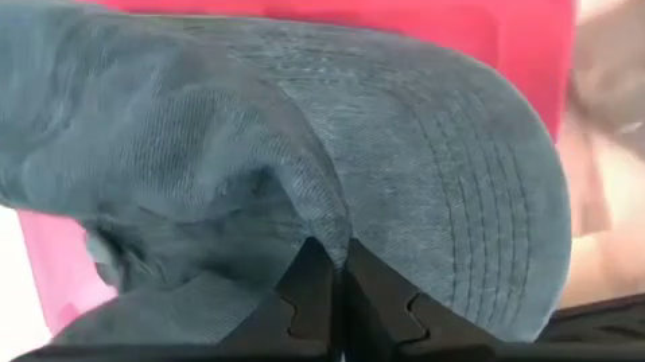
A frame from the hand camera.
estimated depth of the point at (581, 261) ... 9.9 inches
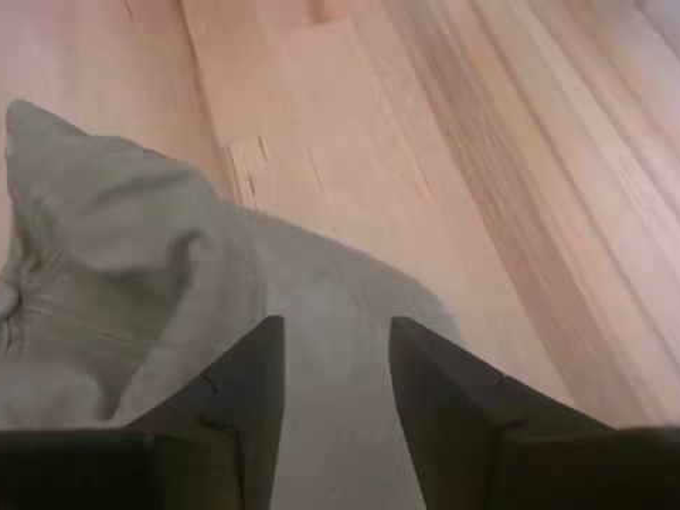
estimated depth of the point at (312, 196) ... 9.0 inches
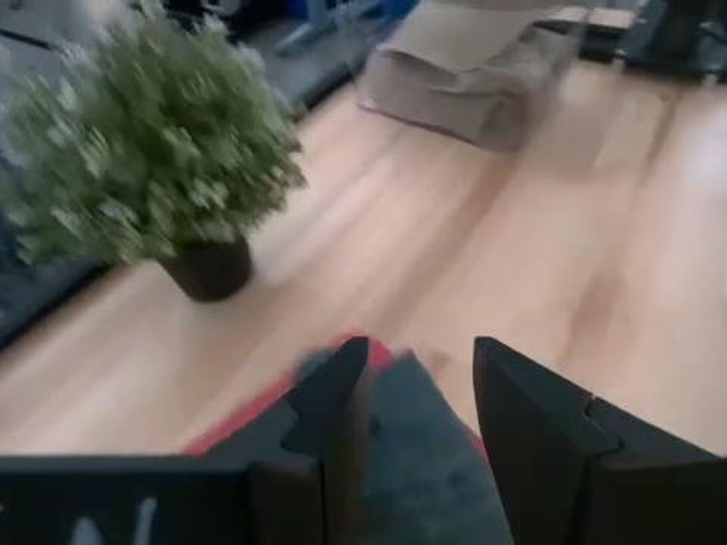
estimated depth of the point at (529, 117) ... 20.9 inches
